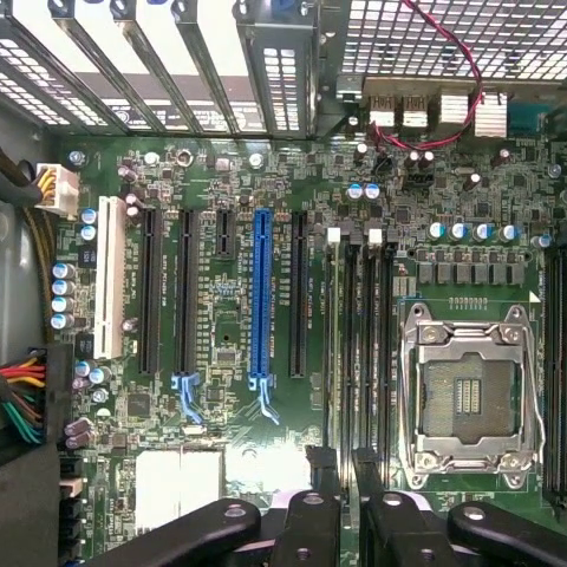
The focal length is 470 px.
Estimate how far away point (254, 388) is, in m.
0.244
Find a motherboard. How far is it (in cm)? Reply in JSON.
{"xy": [278, 298], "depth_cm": 26.0}
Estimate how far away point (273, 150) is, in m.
0.263
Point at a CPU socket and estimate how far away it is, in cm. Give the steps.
Position in the image: (469, 418)
Edge pixels: (470, 321), (470, 471)
Size in the image = 471 - 321 = 150 px
Actual size ≈ 8.3 cm
Depth = focal length × actual size / size in the image = 470 × 8.3 / 150 = 26.0 cm
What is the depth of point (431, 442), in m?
0.254
